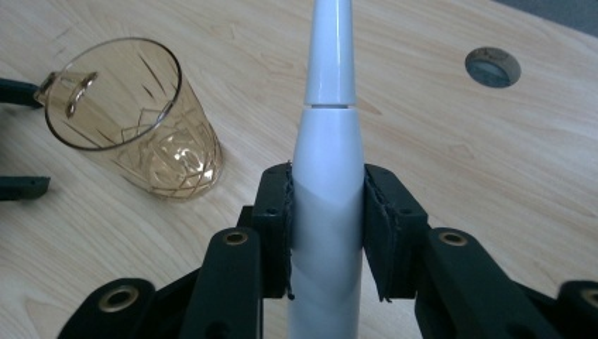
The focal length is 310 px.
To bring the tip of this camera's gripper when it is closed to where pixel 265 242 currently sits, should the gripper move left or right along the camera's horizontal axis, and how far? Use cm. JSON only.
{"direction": "left", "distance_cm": 1.7}

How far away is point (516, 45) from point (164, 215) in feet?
1.175

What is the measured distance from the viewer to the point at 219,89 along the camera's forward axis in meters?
0.291

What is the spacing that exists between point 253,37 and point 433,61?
181 mm

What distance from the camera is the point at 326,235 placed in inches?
3.49

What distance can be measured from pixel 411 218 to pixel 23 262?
0.294 m

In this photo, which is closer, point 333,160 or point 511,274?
point 333,160

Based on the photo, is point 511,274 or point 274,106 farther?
point 274,106

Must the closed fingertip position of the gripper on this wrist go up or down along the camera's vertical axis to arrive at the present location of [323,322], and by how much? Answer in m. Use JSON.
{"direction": "down", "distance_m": 0.041}

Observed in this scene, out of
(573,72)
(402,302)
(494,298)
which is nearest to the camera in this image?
(494,298)

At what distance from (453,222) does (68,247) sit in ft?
0.975

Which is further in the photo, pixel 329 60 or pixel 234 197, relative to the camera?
pixel 234 197

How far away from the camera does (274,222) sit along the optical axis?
2.92 inches

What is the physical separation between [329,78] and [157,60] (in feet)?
0.497

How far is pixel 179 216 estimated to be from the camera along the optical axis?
243 millimetres

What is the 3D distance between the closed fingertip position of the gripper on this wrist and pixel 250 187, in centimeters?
14.6

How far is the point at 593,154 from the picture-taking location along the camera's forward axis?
24.6 centimetres

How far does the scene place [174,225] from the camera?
0.788 ft

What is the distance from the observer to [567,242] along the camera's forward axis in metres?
0.220

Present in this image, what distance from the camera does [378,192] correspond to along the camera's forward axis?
0.280ft

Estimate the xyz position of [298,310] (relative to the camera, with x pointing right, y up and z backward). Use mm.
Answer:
(0, -45, -97)

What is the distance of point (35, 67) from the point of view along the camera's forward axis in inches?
12.41

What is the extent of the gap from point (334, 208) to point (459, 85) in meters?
0.252

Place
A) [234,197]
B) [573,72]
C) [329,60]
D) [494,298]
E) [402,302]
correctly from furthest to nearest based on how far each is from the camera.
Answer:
[573,72] > [234,197] > [402,302] > [329,60] > [494,298]

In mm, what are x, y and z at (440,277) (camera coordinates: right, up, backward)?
(28, -22, -61)

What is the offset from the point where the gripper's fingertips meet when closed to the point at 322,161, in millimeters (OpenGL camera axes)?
(-2, 9, 26)

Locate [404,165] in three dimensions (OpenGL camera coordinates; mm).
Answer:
(86, 3, -250)
